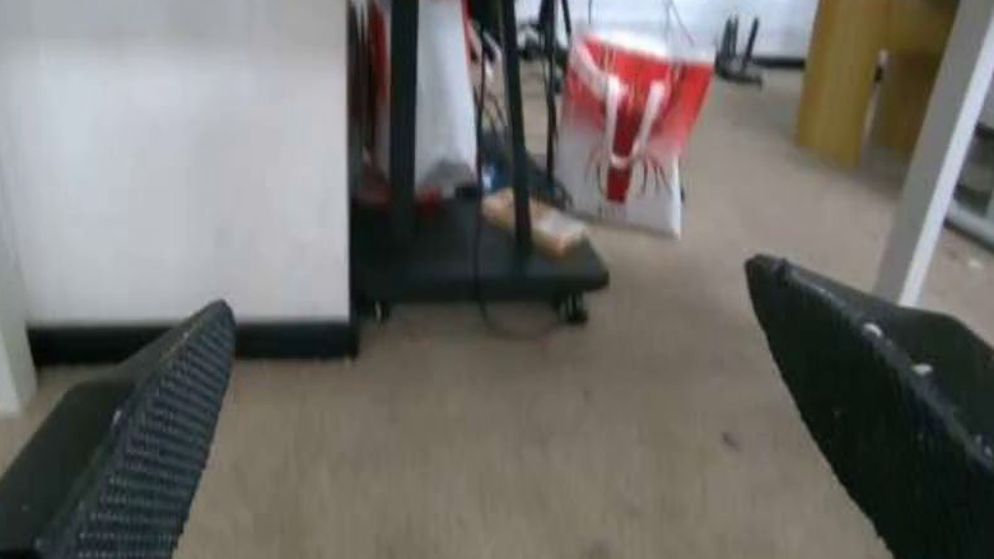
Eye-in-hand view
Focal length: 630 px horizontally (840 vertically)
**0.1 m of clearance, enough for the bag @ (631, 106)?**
no

